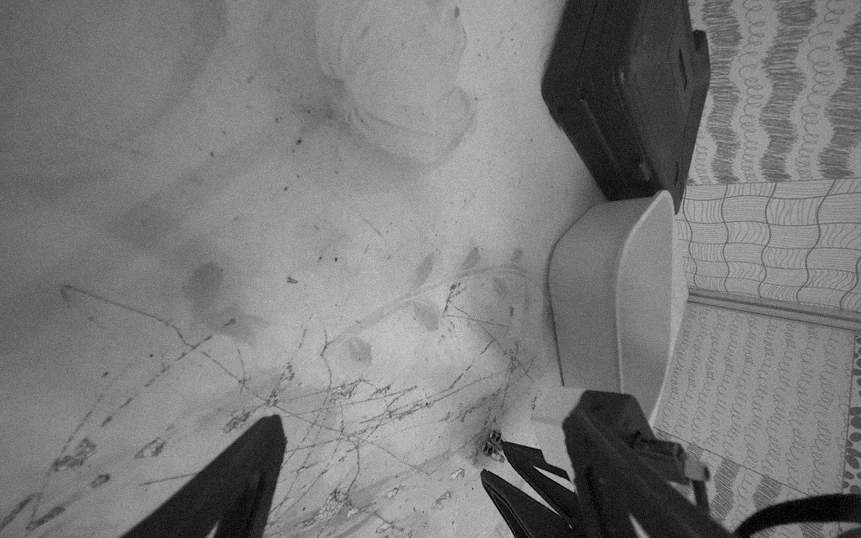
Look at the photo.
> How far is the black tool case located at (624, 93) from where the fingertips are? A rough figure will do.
My estimate: 25 centimetres.
